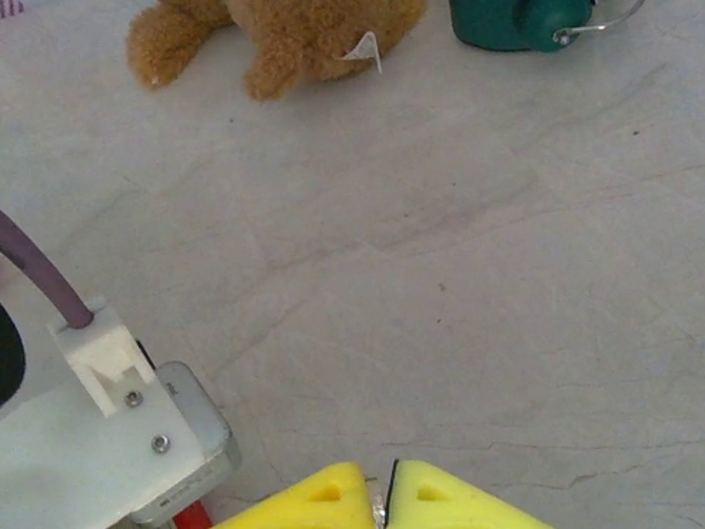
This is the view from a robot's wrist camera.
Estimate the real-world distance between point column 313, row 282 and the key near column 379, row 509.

236 mm

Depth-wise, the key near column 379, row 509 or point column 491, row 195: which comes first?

the key near column 379, row 509

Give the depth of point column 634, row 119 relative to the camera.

288 mm

